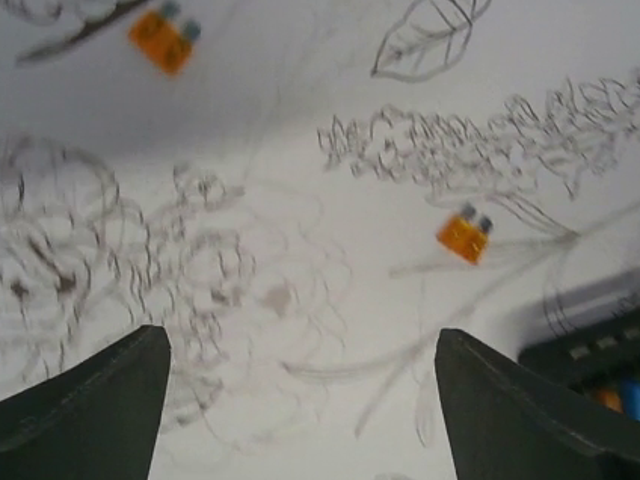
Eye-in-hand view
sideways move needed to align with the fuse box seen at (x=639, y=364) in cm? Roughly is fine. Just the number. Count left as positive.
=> -14
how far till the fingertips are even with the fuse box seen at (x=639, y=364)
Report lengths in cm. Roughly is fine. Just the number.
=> 4
